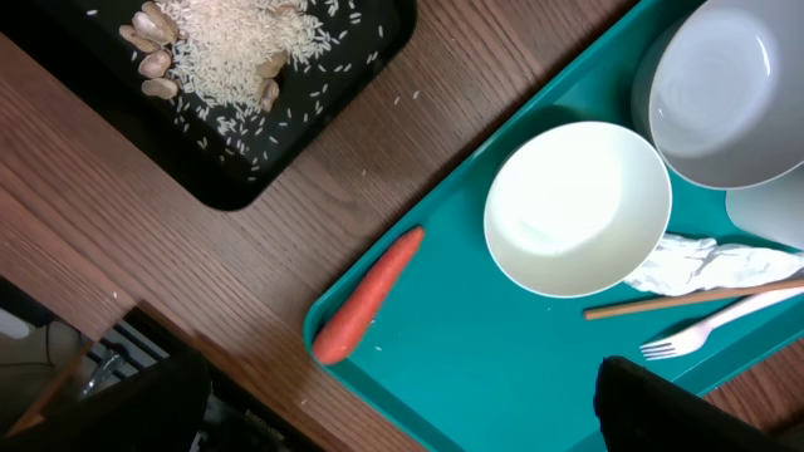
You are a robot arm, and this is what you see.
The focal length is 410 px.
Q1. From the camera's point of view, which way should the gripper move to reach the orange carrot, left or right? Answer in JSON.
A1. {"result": "left"}

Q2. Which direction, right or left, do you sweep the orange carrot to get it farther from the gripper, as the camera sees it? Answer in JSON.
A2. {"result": "left"}

